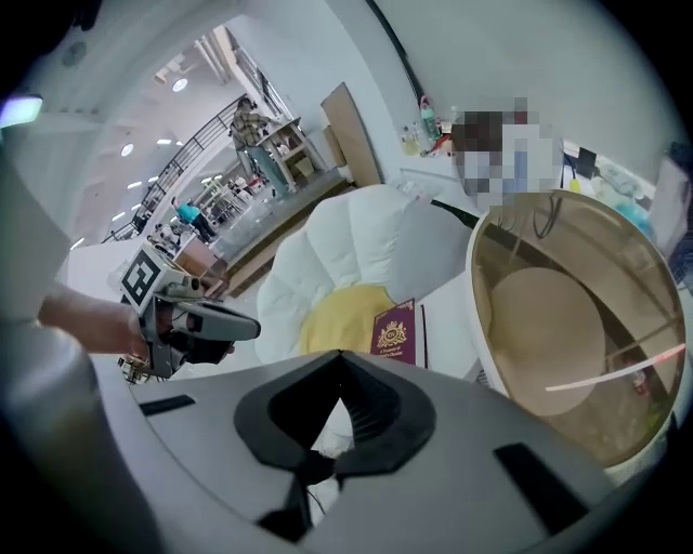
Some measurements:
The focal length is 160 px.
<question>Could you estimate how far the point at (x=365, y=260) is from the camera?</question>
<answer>64.5 cm</answer>
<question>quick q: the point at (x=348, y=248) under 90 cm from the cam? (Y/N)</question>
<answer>Y</answer>
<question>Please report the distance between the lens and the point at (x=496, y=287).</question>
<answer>37.0 cm</answer>
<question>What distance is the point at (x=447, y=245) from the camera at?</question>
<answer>37.9 cm</answer>
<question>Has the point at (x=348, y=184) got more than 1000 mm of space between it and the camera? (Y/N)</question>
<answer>Y</answer>
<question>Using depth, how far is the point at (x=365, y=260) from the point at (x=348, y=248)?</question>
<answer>8.9 cm</answer>
